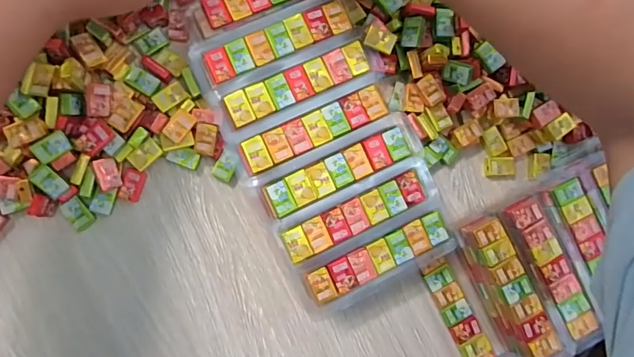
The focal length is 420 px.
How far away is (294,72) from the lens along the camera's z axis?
33.4 cm

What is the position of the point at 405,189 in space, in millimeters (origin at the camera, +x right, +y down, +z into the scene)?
(71, 9, 344)

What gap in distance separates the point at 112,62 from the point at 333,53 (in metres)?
0.181

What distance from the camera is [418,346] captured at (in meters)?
0.382

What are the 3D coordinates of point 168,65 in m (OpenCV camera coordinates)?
(-0.127, -0.097, 0.351)

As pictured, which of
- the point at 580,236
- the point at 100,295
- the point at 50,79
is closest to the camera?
the point at 50,79

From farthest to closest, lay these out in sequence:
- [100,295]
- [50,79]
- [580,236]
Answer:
[580,236] > [100,295] > [50,79]

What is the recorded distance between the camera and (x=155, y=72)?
0.342 m

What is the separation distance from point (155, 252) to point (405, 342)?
23.3 cm

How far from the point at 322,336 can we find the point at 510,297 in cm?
15.9

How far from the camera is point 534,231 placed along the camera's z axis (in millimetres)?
366

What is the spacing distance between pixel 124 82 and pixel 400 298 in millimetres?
303

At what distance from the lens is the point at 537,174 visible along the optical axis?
412 mm

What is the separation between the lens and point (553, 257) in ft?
1.198

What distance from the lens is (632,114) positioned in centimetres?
26.1

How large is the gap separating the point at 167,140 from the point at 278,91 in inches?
3.93

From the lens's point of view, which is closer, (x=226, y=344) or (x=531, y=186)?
(x=226, y=344)

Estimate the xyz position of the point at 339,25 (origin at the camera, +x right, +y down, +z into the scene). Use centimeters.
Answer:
(1.8, -12.5, 34.4)

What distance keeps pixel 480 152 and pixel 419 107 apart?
0.079m

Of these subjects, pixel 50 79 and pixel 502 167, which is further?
pixel 502 167

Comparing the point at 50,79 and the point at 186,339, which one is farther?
the point at 186,339

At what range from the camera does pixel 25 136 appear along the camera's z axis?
30.5 centimetres

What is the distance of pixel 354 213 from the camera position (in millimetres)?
334
